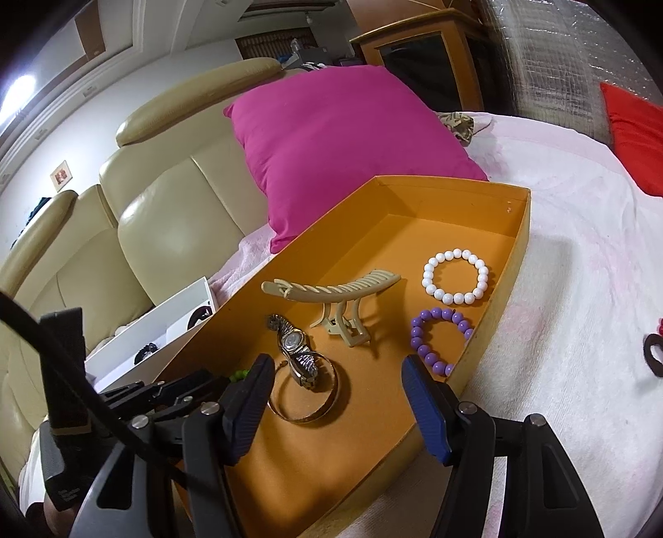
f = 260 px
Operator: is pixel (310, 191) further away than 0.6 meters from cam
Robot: no
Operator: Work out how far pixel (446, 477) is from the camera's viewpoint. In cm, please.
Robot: Its depth is about 11.0 centimeters.
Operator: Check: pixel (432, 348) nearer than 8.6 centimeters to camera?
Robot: no
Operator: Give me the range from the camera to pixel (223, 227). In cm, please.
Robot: Approximately 41.3 centimeters.
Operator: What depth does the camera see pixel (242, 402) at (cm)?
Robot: About 8.1 centimeters from the camera.
